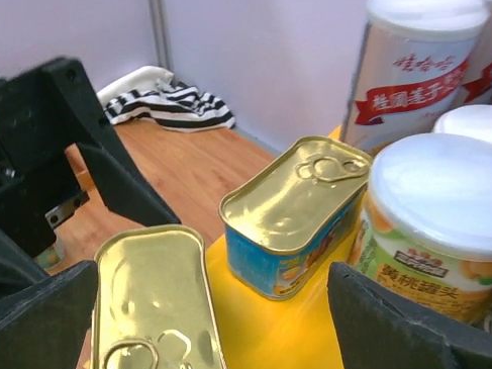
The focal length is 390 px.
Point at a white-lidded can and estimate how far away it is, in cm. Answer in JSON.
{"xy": [423, 30], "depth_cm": 20.8}
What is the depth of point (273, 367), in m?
0.20
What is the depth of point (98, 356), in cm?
16.0
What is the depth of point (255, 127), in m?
0.94
